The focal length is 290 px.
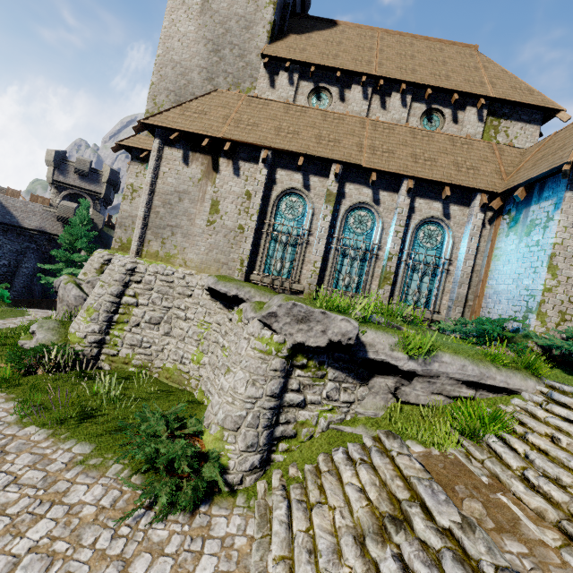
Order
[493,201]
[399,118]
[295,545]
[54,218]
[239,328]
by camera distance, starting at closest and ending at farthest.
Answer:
[295,545]
[239,328]
[493,201]
[399,118]
[54,218]

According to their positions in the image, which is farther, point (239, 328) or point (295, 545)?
point (239, 328)

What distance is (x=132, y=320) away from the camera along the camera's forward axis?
38.4 ft

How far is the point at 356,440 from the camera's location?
7.00m

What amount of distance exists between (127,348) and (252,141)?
9943 mm

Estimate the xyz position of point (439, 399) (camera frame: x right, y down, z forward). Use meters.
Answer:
(3.94, 2.92, 7.39)

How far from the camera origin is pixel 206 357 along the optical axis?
10.7 metres

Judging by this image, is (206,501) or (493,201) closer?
(206,501)

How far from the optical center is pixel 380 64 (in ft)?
50.4

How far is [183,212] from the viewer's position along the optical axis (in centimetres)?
1252

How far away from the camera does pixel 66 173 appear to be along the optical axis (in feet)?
107

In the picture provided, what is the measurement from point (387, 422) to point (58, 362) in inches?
432

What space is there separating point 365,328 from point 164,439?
550 cm

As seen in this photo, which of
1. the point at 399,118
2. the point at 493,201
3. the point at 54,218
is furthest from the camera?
the point at 54,218

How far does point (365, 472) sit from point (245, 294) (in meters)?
6.16

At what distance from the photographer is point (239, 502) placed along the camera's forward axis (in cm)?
588

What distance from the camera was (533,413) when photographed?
21.3ft

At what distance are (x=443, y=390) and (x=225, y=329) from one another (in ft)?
23.2

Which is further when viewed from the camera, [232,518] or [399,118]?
[399,118]

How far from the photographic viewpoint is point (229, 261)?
12453mm

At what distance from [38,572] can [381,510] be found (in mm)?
5208

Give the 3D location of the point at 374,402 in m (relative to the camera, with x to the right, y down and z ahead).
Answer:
(2.38, 3.13, 7.74)

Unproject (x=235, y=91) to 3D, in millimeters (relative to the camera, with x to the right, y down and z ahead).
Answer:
(-2513, -9675, 14234)
